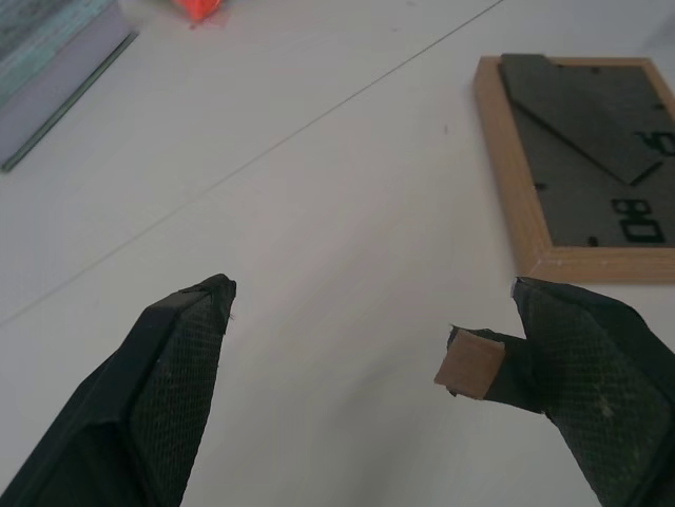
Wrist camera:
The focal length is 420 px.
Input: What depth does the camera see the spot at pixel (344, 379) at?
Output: 19.0 centimetres.
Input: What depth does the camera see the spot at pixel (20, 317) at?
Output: 22.2 centimetres.
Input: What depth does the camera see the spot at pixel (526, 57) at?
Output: 26.8 centimetres.
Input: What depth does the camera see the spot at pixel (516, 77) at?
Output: 25.9 centimetres.
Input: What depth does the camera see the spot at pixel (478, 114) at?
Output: 28.4 centimetres.
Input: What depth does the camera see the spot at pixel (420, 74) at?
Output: 30.7 centimetres.
